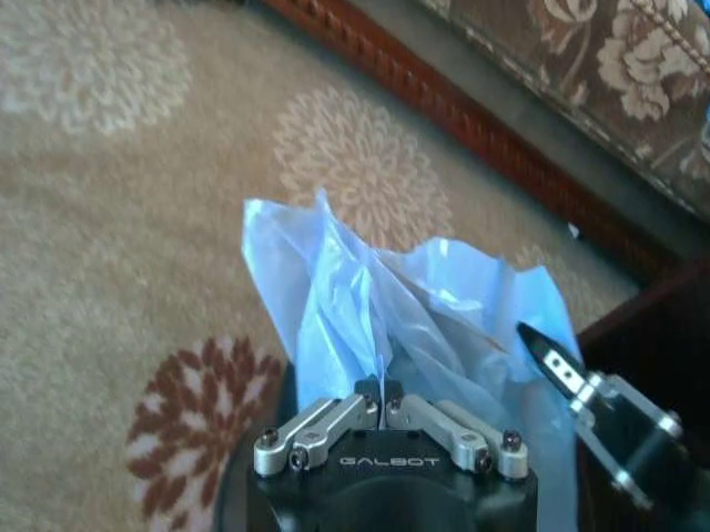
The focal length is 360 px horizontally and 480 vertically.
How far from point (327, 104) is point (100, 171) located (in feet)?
1.591

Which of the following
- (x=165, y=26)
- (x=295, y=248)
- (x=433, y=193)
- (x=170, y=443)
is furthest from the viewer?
(x=433, y=193)

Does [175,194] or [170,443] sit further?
[175,194]

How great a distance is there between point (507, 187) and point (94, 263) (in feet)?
3.286

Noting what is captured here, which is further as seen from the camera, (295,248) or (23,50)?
(23,50)

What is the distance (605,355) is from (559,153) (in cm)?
39.7

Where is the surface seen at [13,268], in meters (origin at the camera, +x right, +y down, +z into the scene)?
(-0.415, 0.000, 0.432)

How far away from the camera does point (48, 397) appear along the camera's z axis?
0.395 m

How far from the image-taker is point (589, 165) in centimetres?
88.5

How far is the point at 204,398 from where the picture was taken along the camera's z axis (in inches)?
18.45

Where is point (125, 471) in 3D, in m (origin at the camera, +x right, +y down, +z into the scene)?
(-0.259, 0.169, 0.398)

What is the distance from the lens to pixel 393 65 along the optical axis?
81.1 cm

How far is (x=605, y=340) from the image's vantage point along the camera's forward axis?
2.218ft

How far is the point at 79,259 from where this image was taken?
46.9 cm

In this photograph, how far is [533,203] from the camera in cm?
109.5

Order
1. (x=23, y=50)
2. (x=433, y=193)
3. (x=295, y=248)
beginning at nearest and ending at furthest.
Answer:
(x=295, y=248), (x=23, y=50), (x=433, y=193)

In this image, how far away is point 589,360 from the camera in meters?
0.694

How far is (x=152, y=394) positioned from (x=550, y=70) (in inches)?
30.96

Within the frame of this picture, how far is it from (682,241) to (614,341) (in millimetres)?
516

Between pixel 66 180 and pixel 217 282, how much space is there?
0.756 feet

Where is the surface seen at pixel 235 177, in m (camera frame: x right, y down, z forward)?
(-0.220, -0.122, 0.644)

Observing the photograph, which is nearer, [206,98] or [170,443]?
[170,443]

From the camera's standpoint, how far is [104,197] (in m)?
0.519
